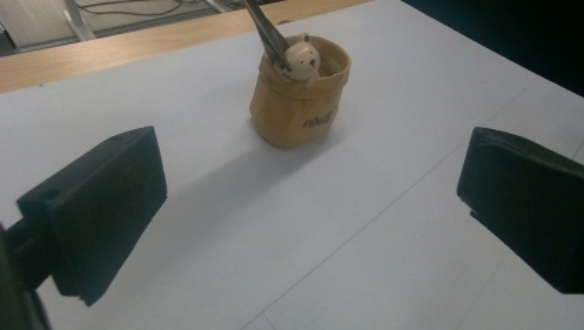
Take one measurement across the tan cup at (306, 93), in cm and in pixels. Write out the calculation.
Actual size ≈ 7.5 cm
Edge pixels: (257, 81), (338, 102)
Apparent size = √((338 − 257)² + (102 − 81)²) = 84 px
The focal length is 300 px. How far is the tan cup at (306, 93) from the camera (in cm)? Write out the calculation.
Depth = focal length × actual size ÷ apparent size = 300 × 7.5 ÷ 84 = 26.8 cm
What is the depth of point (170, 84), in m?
0.322
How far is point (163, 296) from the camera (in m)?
0.190
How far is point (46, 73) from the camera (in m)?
0.330
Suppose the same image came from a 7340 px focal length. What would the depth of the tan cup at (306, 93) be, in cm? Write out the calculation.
Depth = focal length × actual size ÷ apparent size = 7340 × 7.5 ÷ 84 = 655.4 cm
